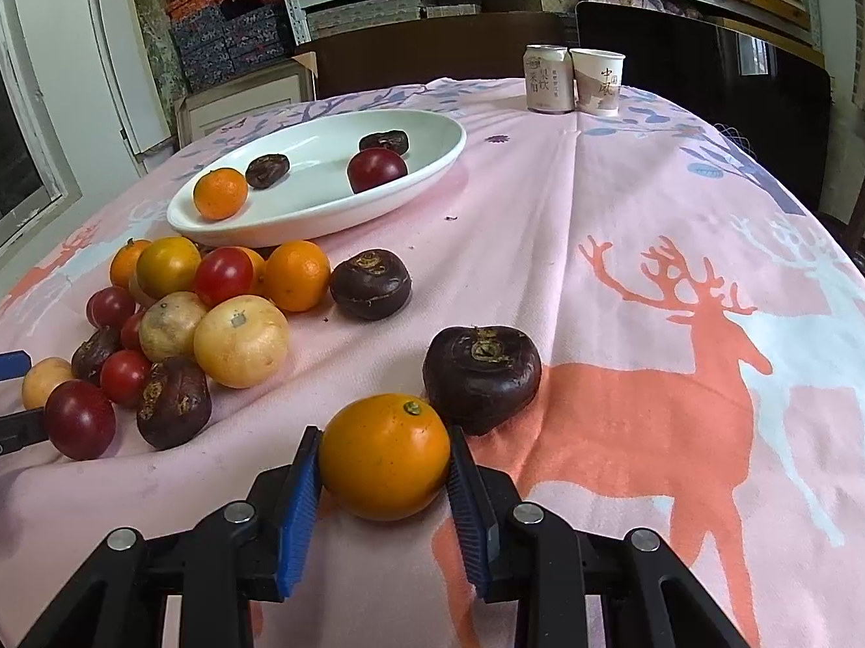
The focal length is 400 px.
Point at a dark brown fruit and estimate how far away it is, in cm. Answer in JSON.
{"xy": [370, 285], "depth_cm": 18.4}
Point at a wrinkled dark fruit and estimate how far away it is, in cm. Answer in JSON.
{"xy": [481, 376], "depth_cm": 13.1}
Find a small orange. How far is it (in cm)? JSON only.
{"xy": [297, 270], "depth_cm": 19.2}
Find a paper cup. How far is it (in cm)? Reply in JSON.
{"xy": [597, 71], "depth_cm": 35.3}
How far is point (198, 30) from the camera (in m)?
1.166
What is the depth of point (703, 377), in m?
0.126
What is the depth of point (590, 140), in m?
0.321
